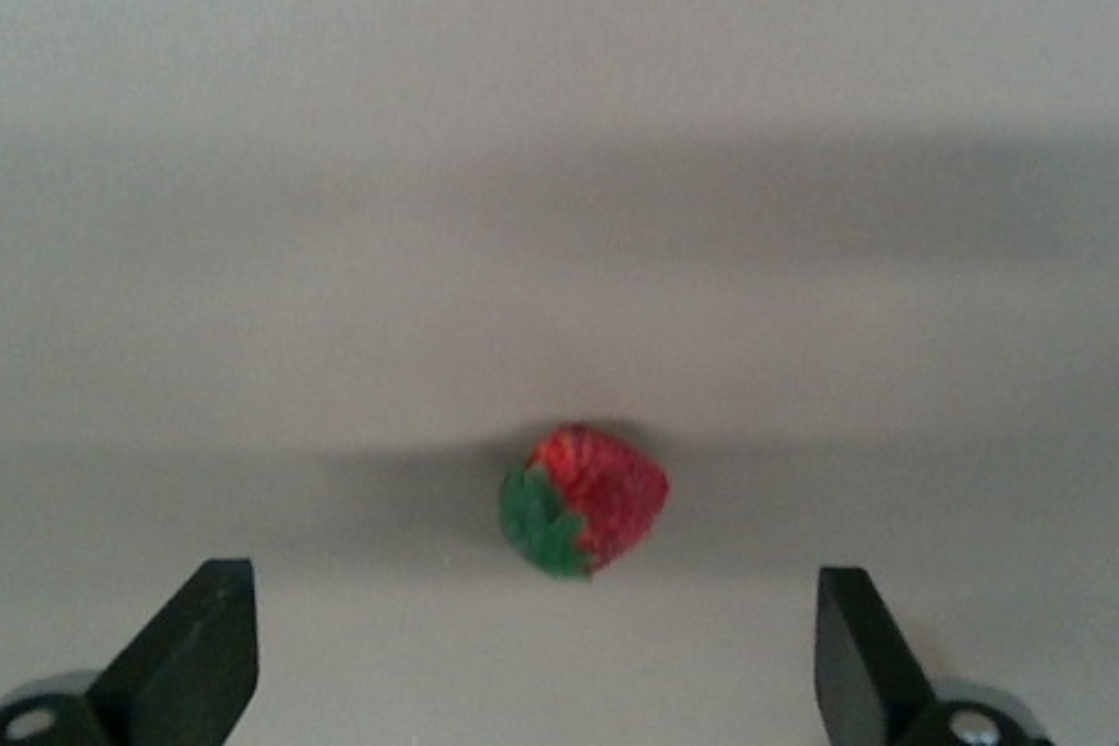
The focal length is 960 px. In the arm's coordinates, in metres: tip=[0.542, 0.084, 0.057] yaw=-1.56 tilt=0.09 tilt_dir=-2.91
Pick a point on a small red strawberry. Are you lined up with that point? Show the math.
Small red strawberry: pixel (589, 495)
Going straight down, the gripper lands at: (552, 479)
Error right in the image: about 0.007 m
Error up in the image: about -0.003 m
Image right, in the arm's axes = (cos(yaw), sin(yaw)) = (cos(-1.56), sin(-1.56)) = (0.011, -1.000)
Image up, in the arm's axes = (-sin(yaw), cos(yaw)) = (1.000, 0.011)
Move = error right * image right + error up * image up = 0.007 * (0.011, -1.000) + (-0.003) * (1.000, 0.011) = (-0.003, -0.007) m
Goal = tip + move = (0.542, 0.084) + (-0.003, -0.007) = (0.539, 0.077) m
Length of the move = sqrt((-0.003)^2 + (-0.007)^2) = 0.008 m
Lined up (within 0.02 m)? 0.008 < 0.02, so yes
